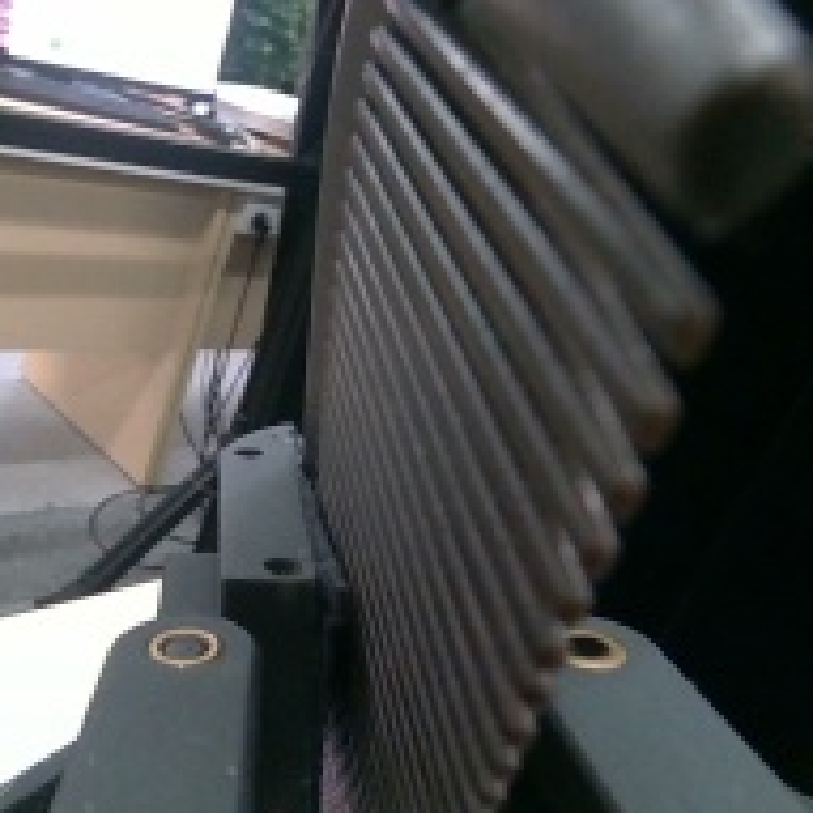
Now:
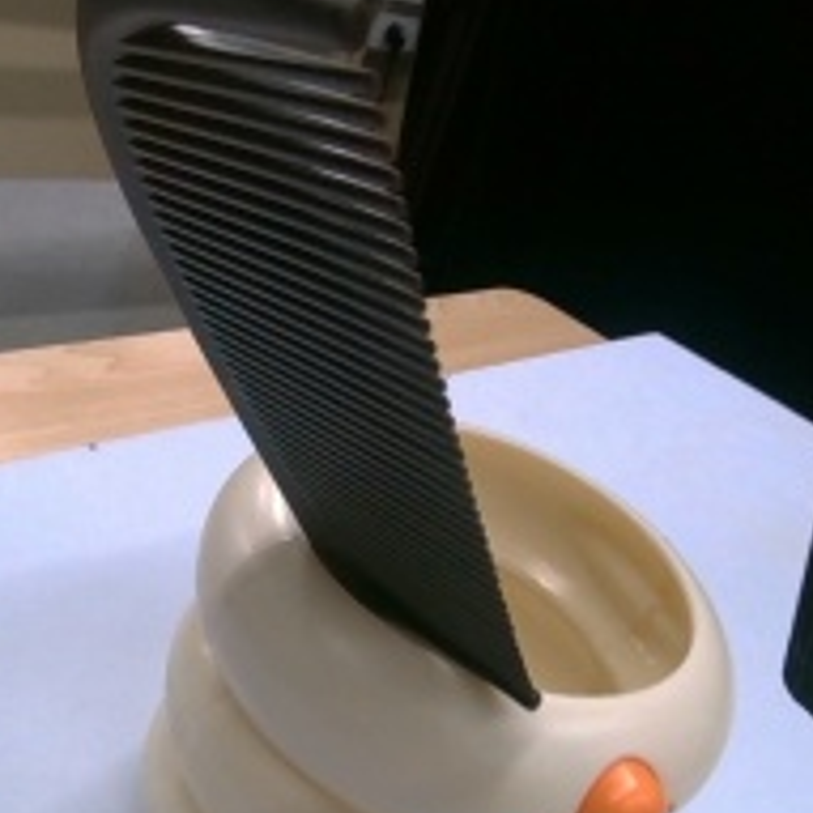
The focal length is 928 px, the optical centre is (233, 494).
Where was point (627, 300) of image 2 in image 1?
hidden
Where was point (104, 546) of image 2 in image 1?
out of view
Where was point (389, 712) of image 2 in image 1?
out of view
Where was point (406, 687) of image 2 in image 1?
out of view
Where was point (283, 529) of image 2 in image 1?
out of view
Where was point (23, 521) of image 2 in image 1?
out of view
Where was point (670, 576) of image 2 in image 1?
out of view
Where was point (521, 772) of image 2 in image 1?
out of view
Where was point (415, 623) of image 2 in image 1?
out of view
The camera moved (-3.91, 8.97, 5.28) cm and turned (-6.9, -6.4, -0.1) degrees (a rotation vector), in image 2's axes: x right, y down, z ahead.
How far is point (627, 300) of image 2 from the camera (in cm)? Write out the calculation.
Match in image 1: hidden, so can't triangulate
Depth by eye ≈ 128.1 cm
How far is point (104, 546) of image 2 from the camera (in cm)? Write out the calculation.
Match in image 1: out of view, so can't triangulate
Depth by eye ≈ 30.2 cm
